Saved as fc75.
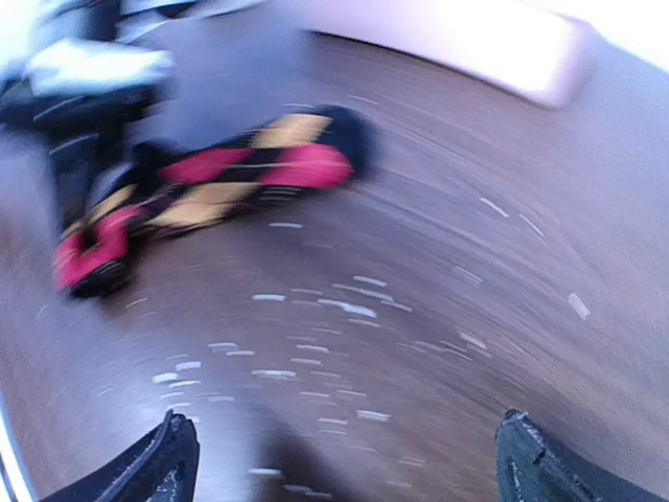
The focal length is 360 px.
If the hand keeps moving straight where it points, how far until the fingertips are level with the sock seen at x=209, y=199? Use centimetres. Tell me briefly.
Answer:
Around 12.2 cm to go.
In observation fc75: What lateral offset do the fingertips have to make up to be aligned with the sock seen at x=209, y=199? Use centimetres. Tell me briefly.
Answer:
Looks like 7.5 cm to the left.
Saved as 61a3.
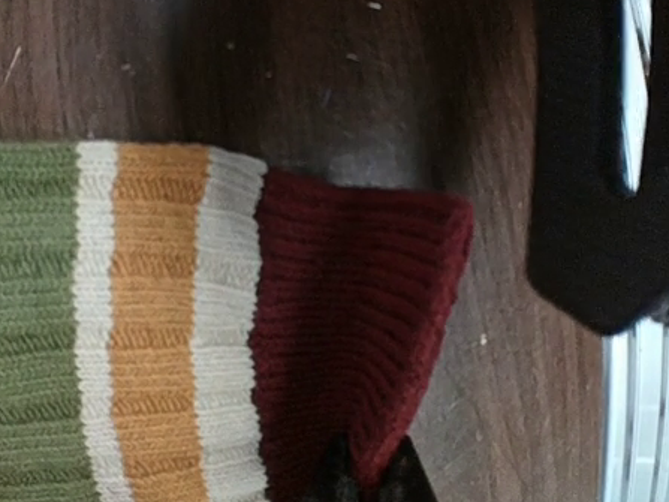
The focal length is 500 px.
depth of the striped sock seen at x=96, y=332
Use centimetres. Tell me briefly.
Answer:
7.2 cm, roughly.
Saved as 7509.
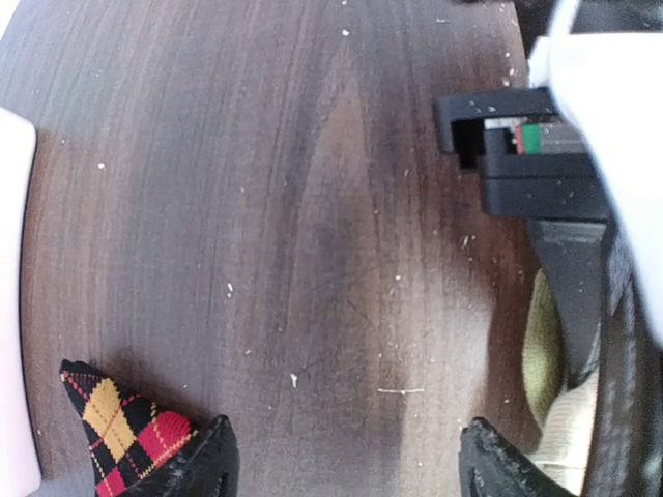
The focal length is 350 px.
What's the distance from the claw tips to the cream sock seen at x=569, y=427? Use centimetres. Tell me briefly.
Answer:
My estimate: 7.3 cm.
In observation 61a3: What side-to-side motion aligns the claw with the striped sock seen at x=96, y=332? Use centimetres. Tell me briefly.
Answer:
Probably 4.4 cm to the left.
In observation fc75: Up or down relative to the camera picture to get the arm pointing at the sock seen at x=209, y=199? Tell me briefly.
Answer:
Up from the camera's view.
